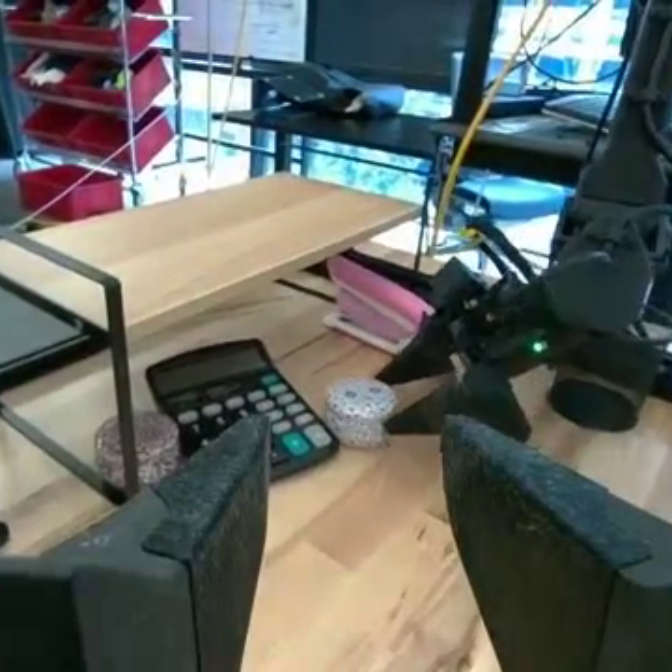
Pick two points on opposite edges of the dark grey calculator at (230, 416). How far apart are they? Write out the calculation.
Physical size ≈ 11.0 cm
Opposite edges: (181, 442), (289, 386)
Size in pixels = sqrt((289 - 181)^2 + (442 - 386)^2) = 122 px
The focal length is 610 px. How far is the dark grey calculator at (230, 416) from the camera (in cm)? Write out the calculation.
Distance = focal length * physical size / size in pixels = 610 * 11.0 / 122 = 55.0 cm
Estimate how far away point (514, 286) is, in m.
0.47
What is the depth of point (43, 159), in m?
4.03
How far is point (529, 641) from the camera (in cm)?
7.7
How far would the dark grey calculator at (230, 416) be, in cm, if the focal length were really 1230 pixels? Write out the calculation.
Distance = focal length * physical size / size in pixels = 1230 * 11.0 / 122 = 110.9 cm
